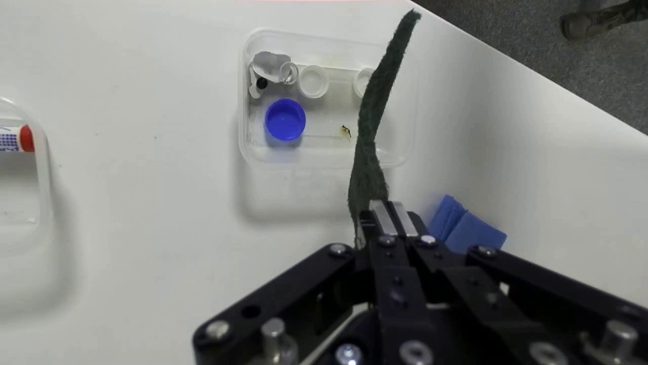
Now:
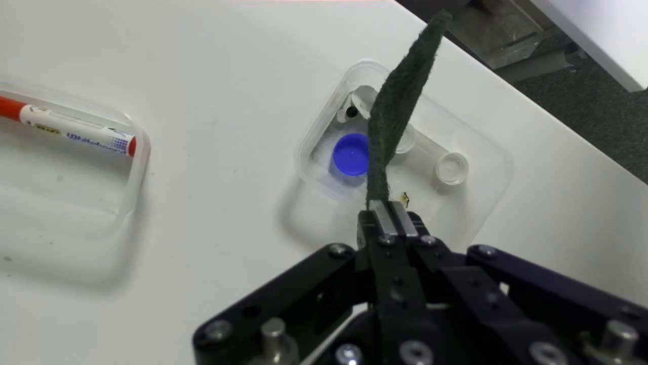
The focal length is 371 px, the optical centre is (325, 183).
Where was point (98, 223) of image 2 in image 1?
[13, 239]
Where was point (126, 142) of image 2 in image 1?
[15, 136]
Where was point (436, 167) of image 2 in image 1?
[354, 88]
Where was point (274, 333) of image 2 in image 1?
on the gripper
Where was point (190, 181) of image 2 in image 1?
[109, 163]
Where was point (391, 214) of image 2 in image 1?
on the gripper
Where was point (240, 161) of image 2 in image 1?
[160, 128]
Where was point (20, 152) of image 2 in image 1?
out of view
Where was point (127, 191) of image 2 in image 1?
[41, 193]
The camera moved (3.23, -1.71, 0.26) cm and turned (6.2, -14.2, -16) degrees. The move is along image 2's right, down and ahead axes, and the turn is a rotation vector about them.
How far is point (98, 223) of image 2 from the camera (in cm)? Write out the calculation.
In image 1: (13, 239)
Lens distortion: small
Corrected for the turn = (13, 239) rotated by (-6.2, 14.2, 16) degrees = (135, 204)
Shift in x = 135 - 98 = 37 px
Pixels from centre = 135 - 325 = -190 px
Depth = (focal length * move right - pixels from centre * move ahead) / shift = (371 * 3.23 - (-190) * 0.26) / 37 = (1198.33 - (-49.4)) / 37 = 1247.73 / 37 = 33.7 cm
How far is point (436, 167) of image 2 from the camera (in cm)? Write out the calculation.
In image 1: (354, 88)
Lens distortion: small
Corrected for the turn = (354, 88) rotated by (-6.2, 14.2, 16) degrees = (469, 150)
Shift in x = 469 - 436 = 33 px
Pixels from centre = 469 - 325 = 144 px
Depth = (focal length * move right - pixels from centre * move ahead) / shift = (371 * 3.23 - 144 * 0.26) / 33 = (1198.33 - 37.44) / 33 = 1160.89 / 33 = 35.2 cm
